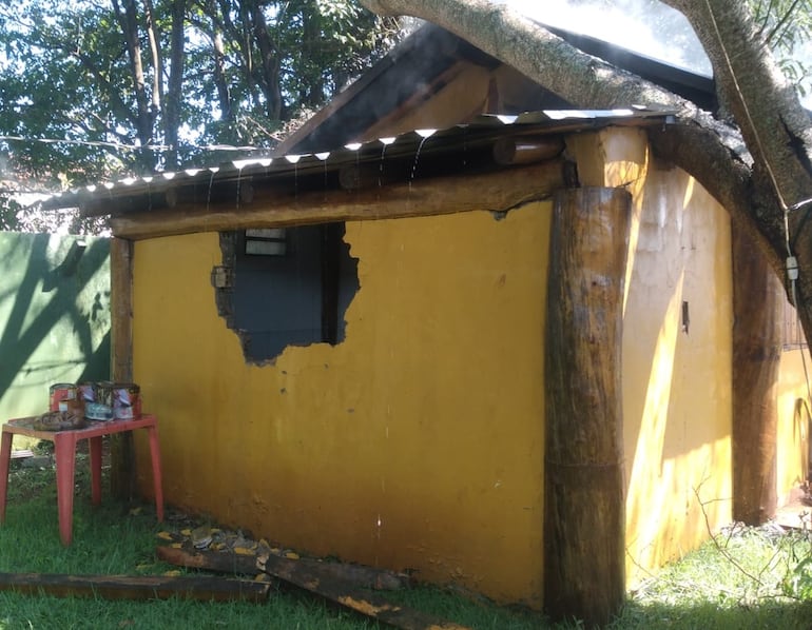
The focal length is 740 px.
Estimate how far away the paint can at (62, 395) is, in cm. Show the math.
Endpoints: (62, 382), (62, 410)
Actual span ≈ 20.1 cm
Apparent span = 410 - 382 = 28 px
Distance from the camera = focal length × actual span / apparent span = 740 × 20.1 / 28 = 531.2 cm
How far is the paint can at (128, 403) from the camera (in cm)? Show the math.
Endpoints: (126, 383), (126, 420)
Actual span ≈ 27.7 cm
Apparent span = 420 - 383 = 37 px
Distance from the camera = focal length × actual span / apparent span = 740 × 27.7 / 37 = 554.0 cm
